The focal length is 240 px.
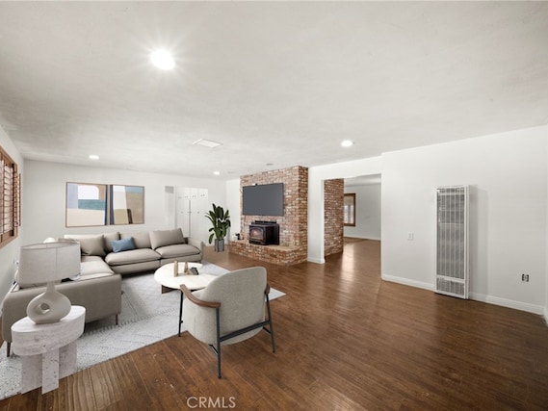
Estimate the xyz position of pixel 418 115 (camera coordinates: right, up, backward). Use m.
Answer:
(1.68, 1.05, -2.78)

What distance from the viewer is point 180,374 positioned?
78.1 inches

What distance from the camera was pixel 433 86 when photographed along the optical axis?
6.93 ft

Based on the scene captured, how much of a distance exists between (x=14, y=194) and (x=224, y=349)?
4477mm

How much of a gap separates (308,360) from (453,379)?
118 centimetres

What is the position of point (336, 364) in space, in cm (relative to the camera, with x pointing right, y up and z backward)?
(57, -145, -216)

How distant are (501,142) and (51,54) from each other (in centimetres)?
511

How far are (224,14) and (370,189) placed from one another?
33.8 feet

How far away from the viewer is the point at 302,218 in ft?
20.2

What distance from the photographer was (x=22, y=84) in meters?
2.01

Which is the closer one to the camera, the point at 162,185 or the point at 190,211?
the point at 162,185

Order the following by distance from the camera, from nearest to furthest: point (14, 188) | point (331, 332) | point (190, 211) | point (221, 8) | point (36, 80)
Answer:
point (221, 8) → point (36, 80) → point (331, 332) → point (14, 188) → point (190, 211)

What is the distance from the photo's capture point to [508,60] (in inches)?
69.2

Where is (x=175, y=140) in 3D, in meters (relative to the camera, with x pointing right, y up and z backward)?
(-1.54, 1.03, -3.67)

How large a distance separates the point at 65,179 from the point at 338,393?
7.14m

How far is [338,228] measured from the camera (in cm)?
757

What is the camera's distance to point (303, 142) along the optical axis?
12.8 feet

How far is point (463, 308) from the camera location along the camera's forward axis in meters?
3.34

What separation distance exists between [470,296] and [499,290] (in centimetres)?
36

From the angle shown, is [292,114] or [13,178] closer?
[292,114]

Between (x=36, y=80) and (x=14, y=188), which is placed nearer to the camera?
(x=36, y=80)

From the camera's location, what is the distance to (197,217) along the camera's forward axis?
8.57 metres

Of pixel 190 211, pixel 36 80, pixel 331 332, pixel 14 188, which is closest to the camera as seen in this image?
pixel 36 80
